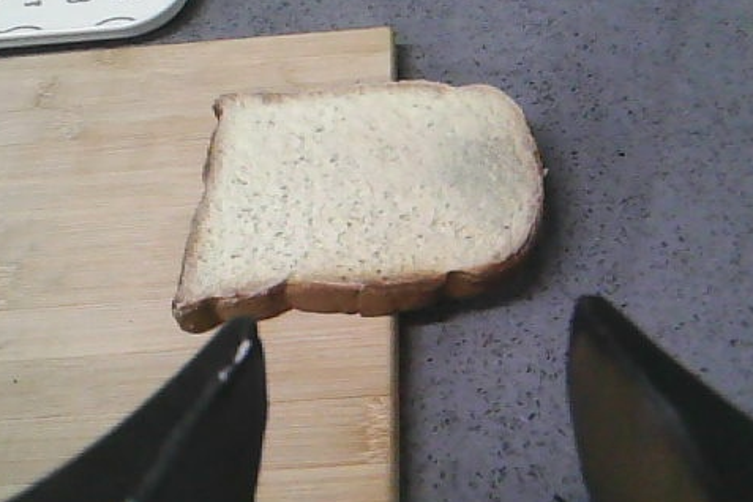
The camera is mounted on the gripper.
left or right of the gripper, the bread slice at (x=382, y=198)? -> Left
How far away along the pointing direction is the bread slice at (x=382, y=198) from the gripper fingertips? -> Approximately 17.8 cm
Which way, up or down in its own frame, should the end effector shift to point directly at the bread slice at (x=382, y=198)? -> Down
